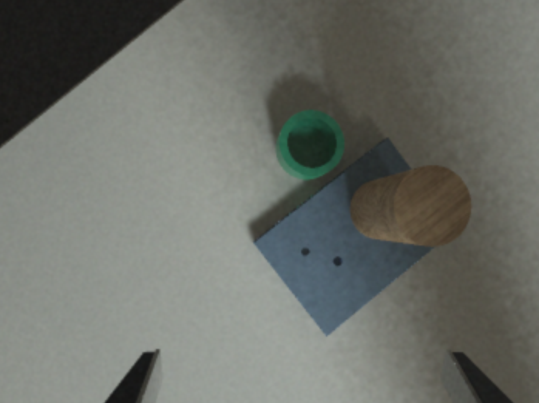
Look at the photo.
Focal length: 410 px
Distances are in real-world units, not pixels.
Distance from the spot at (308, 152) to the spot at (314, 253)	54 mm
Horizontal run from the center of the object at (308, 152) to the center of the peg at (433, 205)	50 mm
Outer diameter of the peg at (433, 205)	31 mm
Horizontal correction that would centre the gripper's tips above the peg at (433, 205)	70 mm
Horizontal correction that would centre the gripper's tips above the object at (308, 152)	74 mm
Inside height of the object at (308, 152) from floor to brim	16 mm
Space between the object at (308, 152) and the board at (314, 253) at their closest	5 mm
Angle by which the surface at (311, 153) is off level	0°
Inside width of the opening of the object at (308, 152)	25 mm
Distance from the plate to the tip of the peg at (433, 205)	60 mm
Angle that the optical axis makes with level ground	85°
